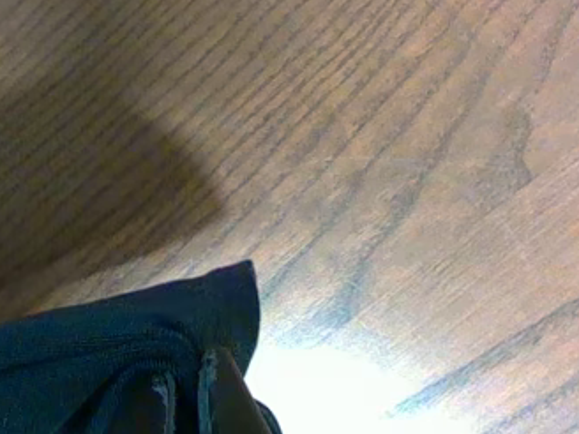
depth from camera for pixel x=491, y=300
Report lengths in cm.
Depth: 21cm.
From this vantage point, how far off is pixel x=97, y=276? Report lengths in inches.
It's 7in away.
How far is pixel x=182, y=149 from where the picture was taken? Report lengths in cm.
Close to 19cm.
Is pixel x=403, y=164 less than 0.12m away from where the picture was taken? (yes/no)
No.
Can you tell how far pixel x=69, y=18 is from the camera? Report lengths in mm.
Close to 175mm.
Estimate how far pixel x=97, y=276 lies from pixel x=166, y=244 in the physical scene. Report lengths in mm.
Somewhere around 25mm.
